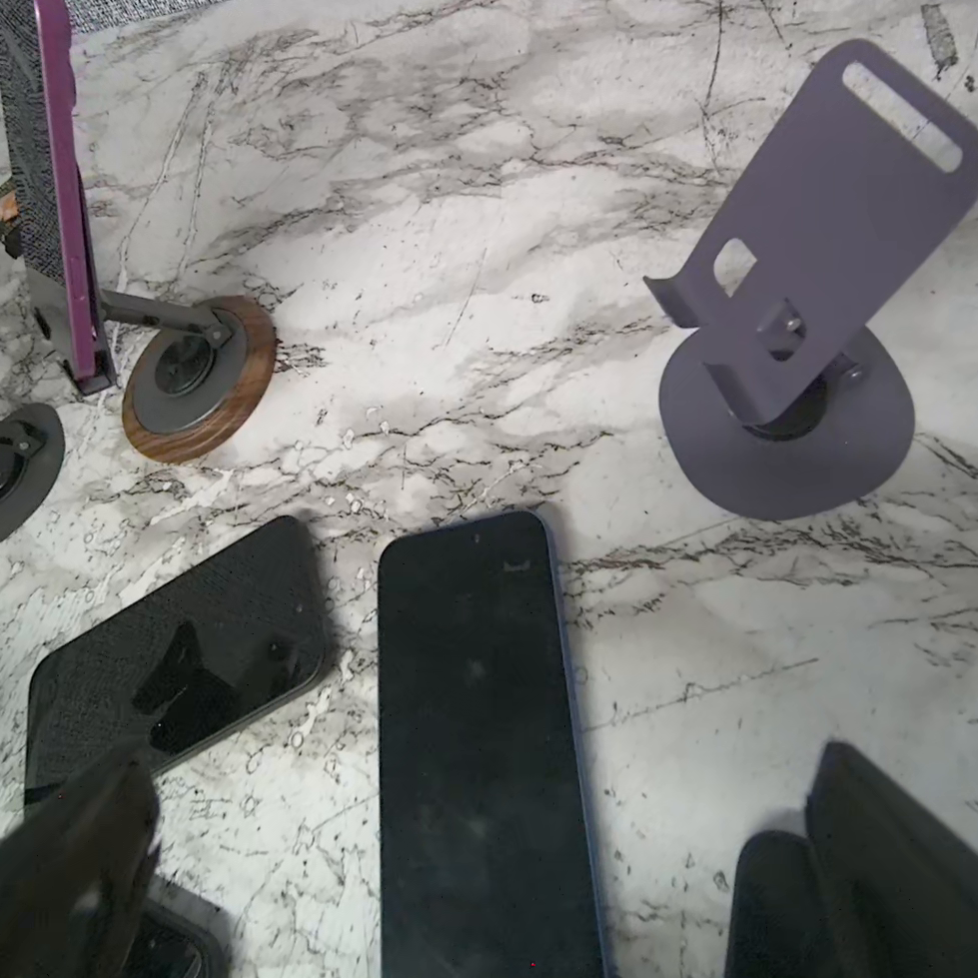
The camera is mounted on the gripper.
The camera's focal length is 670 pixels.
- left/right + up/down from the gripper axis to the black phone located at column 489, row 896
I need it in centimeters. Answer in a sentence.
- To center the black phone located at column 489, row 896 on the tool axis, the gripper moves 0.1 centimeters left and 13.1 centimeters down.
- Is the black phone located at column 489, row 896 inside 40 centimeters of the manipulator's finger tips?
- yes
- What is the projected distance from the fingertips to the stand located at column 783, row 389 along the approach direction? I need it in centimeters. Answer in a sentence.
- To be level with the stand located at column 783, row 389, the gripper must still advance 11.2 centimeters.
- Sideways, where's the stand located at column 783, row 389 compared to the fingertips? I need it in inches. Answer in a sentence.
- The lateral move that lines the hand up with the stand located at column 783, row 389 is 3.3 inches right.
